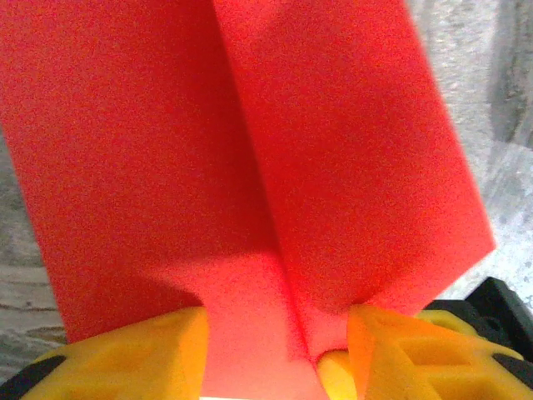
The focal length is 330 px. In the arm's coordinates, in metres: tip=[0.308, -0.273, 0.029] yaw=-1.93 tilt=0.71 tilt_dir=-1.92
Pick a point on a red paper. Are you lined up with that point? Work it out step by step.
Red paper: pixel (127, 107)
Where the gripper would land if lowered vertically: (253, 303)
Error right in the picture: about -0.026 m
Error up in the picture: about 0.061 m
Picture right, in the arm's axes = (cos(yaw), sin(yaw)) = (cos(-1.93), sin(-1.93)) = (-0.352, -0.936)
Picture up, in the arm's axes = (-sin(yaw), cos(yaw)) = (0.936, -0.352)
Move = error right * picture right + error up * picture up = -0.026 * (-0.352, -0.936) + 0.061 * (0.936, -0.352) = (0.066, 0.003) m
Goal = tip + move = (0.308, -0.273) + (0.066, 0.003) = (0.374, -0.270) m
Length of the move = sqrt(0.066^2 + 0.003^2) = 0.066 m
Lined up (within 0.02 m)? 0.066 >= 0.02, so no
